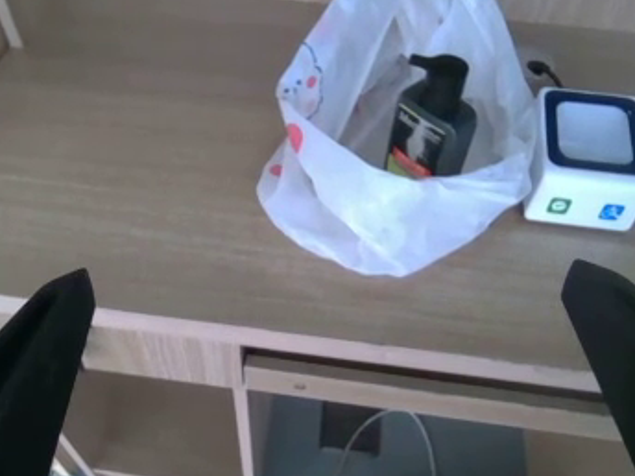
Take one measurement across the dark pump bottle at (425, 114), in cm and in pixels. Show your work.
Actual size ≈ 6.5 cm
Edge pixels: (397, 107), (476, 128)
Size in pixels = √((476 − 397)² + (128 − 107)²) = 82 px
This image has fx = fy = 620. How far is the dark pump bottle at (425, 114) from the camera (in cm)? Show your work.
Depth = focal length × actual size ÷ size in pixels = 620 × 6.5 ÷ 82 = 49.1 cm
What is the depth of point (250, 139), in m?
0.610
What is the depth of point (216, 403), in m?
1.101
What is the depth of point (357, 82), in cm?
56.5
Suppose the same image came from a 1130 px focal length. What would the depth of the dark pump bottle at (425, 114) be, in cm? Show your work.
Depth = focal length × actual size ÷ size in pixels = 1130 × 6.5 ÷ 82 = 89.6 cm
